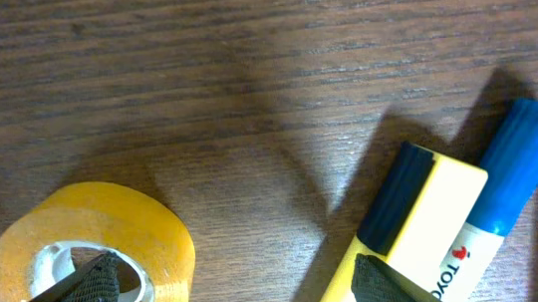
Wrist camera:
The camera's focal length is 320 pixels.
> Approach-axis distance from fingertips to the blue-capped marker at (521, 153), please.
1.2 centimeters
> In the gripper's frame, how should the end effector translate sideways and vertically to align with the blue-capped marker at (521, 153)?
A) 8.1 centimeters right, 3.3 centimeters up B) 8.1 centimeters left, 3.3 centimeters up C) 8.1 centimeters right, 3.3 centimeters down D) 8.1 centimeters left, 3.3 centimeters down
A)
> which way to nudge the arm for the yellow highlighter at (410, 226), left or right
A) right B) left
A)
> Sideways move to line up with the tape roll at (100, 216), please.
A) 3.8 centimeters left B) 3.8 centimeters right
A)
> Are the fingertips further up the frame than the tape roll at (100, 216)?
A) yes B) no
B)
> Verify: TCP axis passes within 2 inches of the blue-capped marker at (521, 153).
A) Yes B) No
B)
